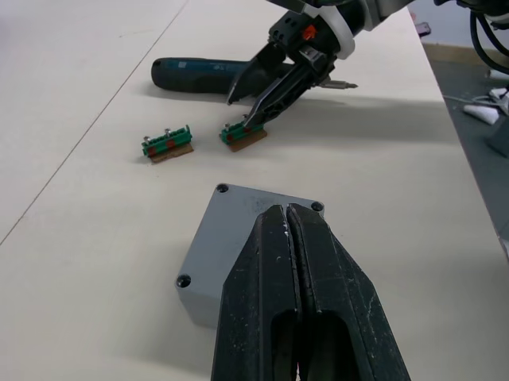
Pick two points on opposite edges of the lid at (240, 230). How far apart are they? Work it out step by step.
True span ≈ 8.2 cm
Edges: (179, 295), (276, 193)
Span in the image = sqrt((276 - 179)^2 + (295 - 193)^2) = 141 px
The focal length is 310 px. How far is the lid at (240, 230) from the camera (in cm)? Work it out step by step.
Distance = focal length * true span / span in the image = 310 * 8.2 / 141 = 18.0 cm
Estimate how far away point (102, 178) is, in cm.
28.1
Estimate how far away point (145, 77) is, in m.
0.39
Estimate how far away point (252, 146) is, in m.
0.30
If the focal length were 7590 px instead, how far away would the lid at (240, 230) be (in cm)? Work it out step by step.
Distance = focal length * true span / span in the image = 7590 * 8.2 / 141 = 441.4 cm
